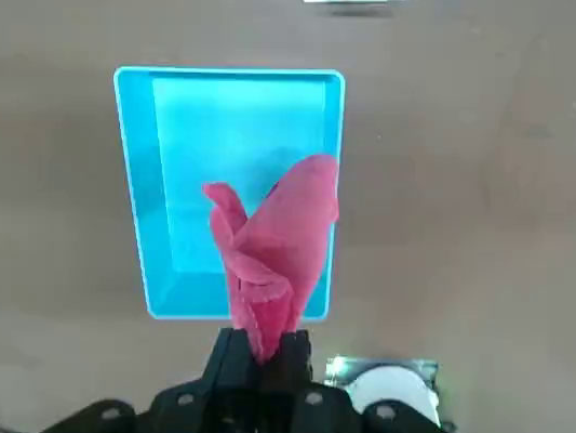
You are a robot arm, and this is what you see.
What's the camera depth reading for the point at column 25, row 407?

786 mm.

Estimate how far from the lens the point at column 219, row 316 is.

577 mm.

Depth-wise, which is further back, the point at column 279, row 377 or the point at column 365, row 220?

The point at column 365, row 220.

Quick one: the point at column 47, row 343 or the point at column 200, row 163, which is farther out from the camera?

The point at column 47, row 343.

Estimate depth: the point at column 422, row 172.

587 mm.

